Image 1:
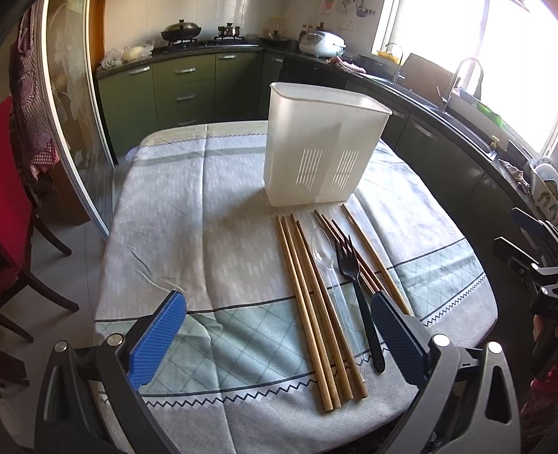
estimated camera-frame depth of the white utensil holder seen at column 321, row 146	9 inches
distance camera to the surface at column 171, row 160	14 inches
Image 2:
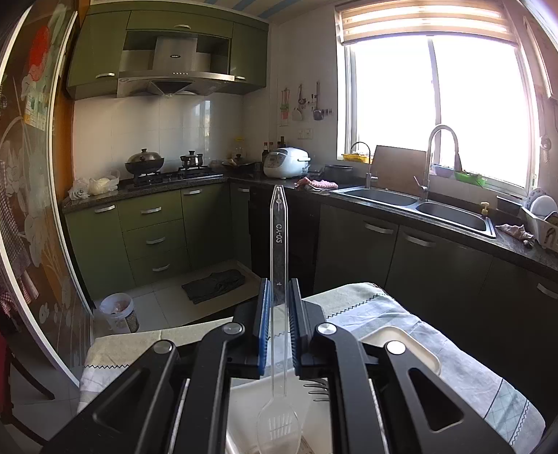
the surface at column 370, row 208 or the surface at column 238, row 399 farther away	the surface at column 370, row 208
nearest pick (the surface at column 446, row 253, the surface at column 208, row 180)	the surface at column 446, row 253
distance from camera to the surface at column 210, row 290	61 inches
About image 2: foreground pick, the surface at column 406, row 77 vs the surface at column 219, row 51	the surface at column 406, row 77
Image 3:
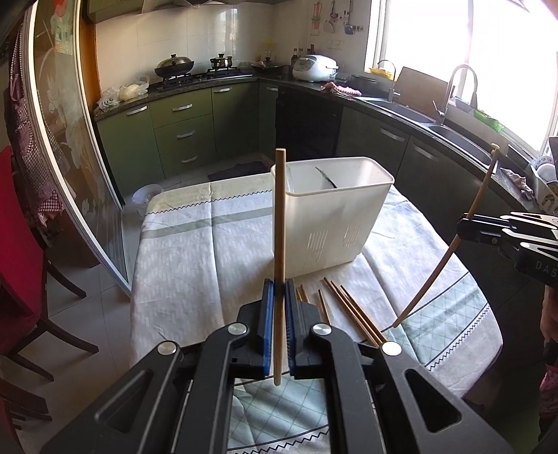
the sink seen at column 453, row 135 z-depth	34 inches
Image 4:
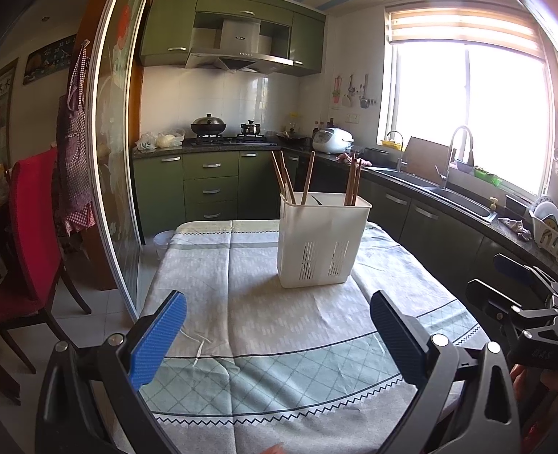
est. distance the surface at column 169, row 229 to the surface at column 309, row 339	69 inches
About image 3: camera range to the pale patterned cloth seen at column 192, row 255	14 inches
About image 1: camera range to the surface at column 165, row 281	9 inches
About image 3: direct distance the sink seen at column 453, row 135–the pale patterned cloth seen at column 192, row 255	52 inches
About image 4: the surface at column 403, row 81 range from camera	53 inches
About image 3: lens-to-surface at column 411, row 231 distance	16 inches
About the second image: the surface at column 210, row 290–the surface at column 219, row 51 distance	83 inches
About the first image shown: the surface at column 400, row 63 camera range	41 inches
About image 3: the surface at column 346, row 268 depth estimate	13 inches
